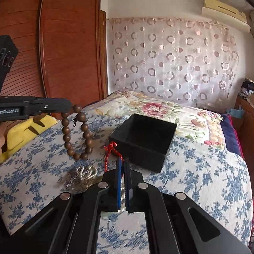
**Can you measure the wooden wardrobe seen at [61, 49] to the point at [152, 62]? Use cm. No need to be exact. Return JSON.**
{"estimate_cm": 153}

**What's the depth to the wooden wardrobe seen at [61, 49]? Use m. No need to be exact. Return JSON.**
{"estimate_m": 0.74}

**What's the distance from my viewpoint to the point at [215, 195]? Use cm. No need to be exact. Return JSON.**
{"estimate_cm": 17}

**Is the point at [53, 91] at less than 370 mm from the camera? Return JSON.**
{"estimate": false}

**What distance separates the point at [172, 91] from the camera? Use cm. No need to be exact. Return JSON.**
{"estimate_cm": 193}

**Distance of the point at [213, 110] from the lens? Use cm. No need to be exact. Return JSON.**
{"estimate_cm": 167}

